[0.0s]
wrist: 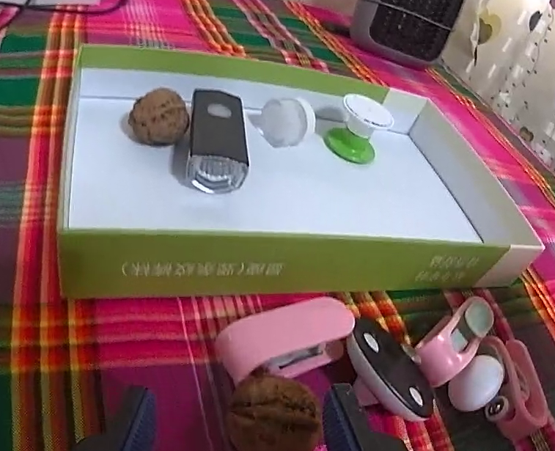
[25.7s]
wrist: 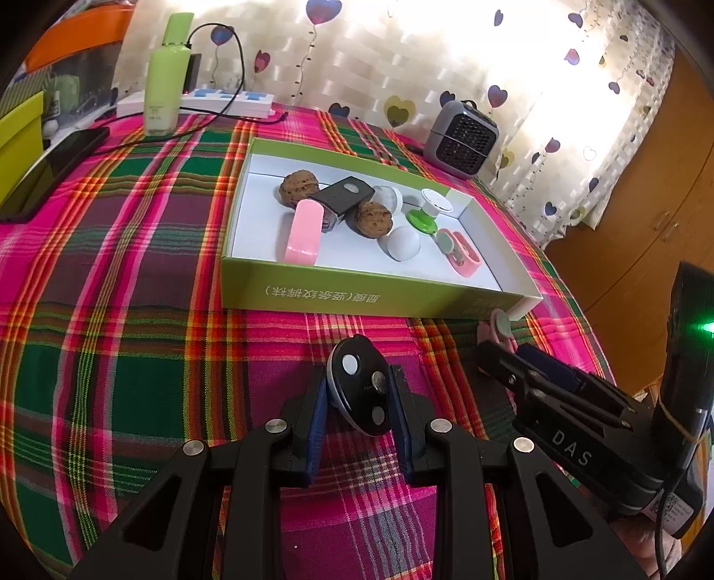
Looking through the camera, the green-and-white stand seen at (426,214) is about 9.6 inches away.
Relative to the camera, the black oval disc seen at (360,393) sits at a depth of 4.3 inches.
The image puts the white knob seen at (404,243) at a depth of 7.5 inches.
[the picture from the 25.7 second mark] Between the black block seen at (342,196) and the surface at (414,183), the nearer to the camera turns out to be the black block seen at (342,196).
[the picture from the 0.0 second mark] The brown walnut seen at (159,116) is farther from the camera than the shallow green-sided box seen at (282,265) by 1.6 inches.
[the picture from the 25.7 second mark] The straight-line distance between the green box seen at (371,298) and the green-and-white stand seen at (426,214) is 5.5 inches.
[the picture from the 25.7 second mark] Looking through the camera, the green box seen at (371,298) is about 5.7 inches away.
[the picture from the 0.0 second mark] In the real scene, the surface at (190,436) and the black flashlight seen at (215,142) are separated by 5.1 inches, point to point.
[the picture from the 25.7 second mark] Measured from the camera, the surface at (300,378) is 4.9 inches away.
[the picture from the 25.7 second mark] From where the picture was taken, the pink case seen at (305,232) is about 5.9 inches away.
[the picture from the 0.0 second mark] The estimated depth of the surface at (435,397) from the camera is 6.7 inches.
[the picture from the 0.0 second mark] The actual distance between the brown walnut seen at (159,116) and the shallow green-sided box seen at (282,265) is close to 3.8 inches.
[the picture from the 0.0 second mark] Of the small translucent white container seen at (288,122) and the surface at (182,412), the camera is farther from the small translucent white container seen at (288,122).
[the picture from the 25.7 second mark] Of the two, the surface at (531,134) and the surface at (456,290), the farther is the surface at (531,134).
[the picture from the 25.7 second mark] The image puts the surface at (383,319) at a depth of 6.5 inches.
